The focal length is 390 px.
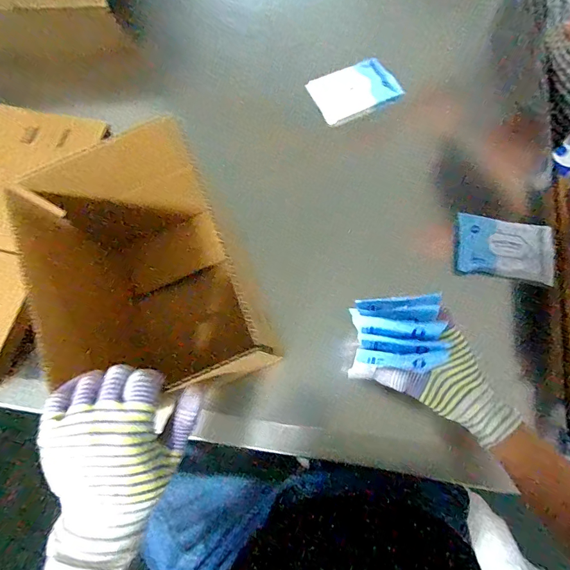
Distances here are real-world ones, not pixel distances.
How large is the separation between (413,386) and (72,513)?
12.29 inches

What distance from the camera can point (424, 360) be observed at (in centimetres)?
37.7

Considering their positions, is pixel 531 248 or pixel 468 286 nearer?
pixel 531 248

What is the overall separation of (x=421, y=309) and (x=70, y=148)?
22.38 inches

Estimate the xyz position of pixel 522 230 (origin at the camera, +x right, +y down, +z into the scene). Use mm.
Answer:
(347, -81, 541)

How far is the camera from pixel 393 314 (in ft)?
1.257

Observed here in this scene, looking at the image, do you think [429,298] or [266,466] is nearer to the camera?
[429,298]

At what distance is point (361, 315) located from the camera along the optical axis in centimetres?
39.0

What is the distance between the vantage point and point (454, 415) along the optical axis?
0.398m

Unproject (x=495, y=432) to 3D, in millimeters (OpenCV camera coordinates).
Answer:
(210, 146, 376)

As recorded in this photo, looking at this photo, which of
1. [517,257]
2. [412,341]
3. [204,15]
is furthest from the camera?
[204,15]

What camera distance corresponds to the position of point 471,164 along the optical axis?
2.842 ft

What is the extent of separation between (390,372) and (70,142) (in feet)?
1.877

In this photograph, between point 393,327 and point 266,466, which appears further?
point 266,466

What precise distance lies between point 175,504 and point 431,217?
84.3cm

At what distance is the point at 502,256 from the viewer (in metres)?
0.522

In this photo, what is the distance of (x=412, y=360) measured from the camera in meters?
0.378

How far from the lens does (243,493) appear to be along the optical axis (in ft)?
1.834

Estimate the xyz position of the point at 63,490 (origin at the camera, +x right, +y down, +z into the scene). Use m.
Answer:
(-0.155, 0.144, 0.288)

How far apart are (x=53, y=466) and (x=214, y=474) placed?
0.352 meters

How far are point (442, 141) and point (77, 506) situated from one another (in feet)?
3.426

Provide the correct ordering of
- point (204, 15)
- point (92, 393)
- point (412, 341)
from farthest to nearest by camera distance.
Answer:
point (204, 15) > point (412, 341) > point (92, 393)

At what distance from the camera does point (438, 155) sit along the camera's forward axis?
99.0 cm
